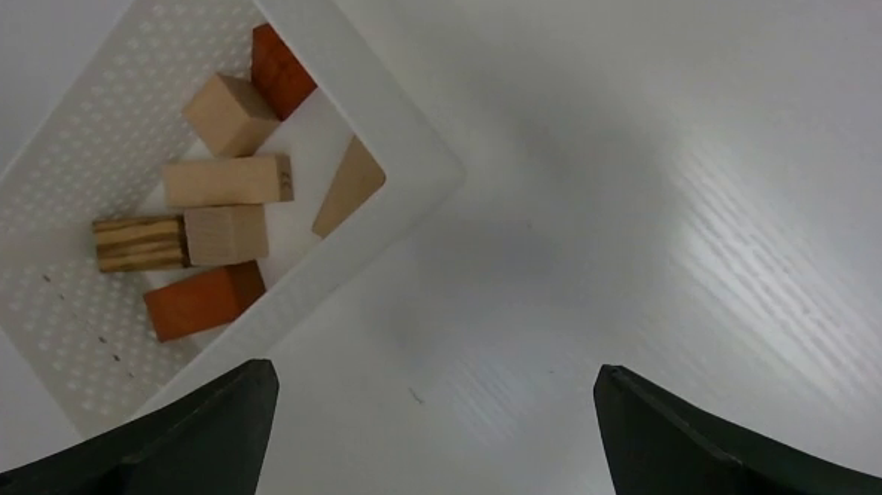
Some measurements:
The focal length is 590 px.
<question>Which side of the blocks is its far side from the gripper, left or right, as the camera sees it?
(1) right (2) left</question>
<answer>2</answer>
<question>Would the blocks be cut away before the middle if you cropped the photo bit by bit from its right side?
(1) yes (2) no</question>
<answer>2</answer>
